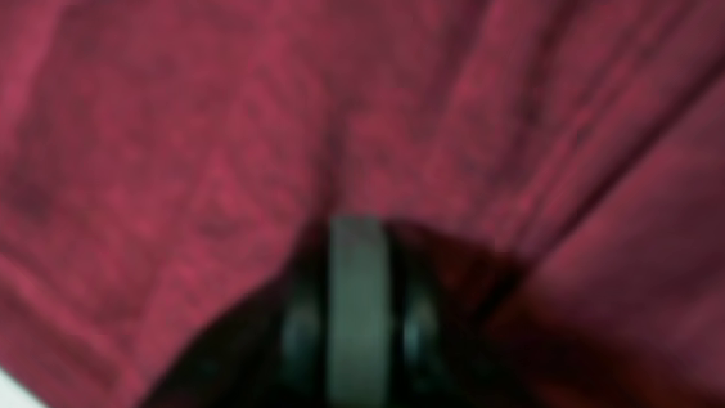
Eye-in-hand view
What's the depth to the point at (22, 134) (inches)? 5.9 inches
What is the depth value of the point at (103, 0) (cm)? 13.7 centimeters
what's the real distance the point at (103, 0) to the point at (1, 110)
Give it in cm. 3.6 centimeters
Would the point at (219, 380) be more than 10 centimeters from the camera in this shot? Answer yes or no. No
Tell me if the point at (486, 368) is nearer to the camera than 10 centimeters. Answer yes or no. Yes
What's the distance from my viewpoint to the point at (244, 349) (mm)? 85 millimeters
